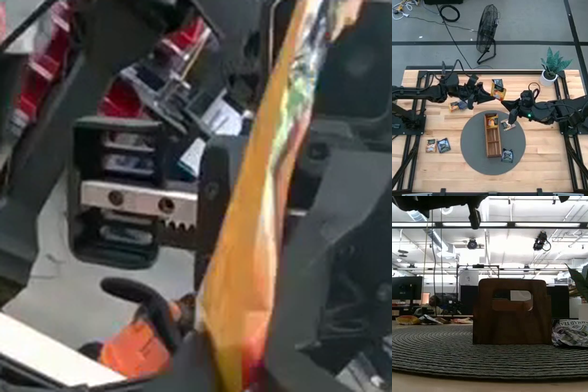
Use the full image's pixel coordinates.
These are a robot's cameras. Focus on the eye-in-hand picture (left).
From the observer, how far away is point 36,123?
530 mm

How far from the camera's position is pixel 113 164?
237 mm

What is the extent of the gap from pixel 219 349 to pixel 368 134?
149 millimetres

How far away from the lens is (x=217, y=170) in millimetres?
200

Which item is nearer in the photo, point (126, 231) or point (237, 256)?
point (237, 256)

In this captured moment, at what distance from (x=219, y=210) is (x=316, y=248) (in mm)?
44

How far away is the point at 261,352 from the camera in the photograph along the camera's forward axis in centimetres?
9.2

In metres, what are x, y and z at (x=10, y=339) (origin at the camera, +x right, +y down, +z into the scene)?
(-0.219, 0.169, 0.705)

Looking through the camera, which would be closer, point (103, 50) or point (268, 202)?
point (268, 202)

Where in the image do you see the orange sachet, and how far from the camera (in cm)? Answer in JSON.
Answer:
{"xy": [235, 358], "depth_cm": 9.2}

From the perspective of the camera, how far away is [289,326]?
15.4cm

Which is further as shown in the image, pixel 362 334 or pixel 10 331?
pixel 10 331

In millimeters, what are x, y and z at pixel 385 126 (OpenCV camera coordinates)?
(67, -24, 223)

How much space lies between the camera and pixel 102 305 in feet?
10.314

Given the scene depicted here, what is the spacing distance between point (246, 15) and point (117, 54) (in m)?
0.155

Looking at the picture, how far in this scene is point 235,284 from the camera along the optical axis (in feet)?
0.313

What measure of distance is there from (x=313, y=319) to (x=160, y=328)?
201.9cm

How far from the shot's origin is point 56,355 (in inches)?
29.37
